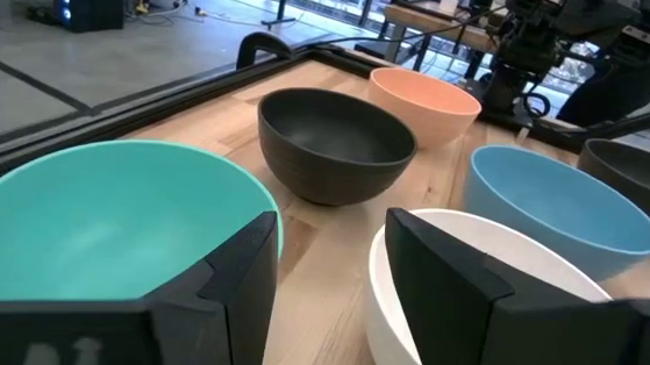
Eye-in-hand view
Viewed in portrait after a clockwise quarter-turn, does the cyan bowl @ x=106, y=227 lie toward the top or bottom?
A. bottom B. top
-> B
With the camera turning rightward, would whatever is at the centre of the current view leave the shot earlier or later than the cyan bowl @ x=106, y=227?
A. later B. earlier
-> A
